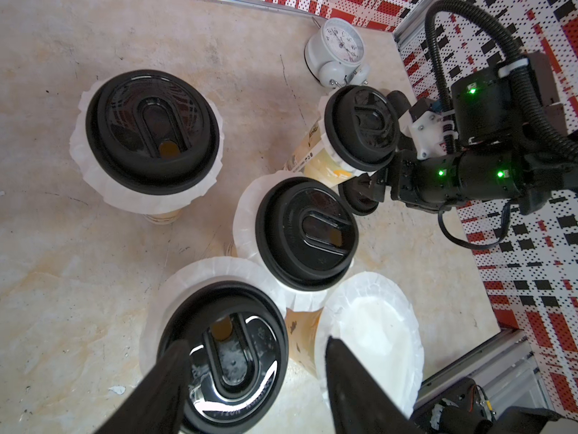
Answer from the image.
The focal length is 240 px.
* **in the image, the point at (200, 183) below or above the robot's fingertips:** Above.
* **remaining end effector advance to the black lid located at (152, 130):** 10.9 centimetres.
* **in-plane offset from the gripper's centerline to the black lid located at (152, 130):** 7.0 centimetres to the left / 6.1 centimetres up.
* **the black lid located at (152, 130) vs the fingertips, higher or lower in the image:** Higher.
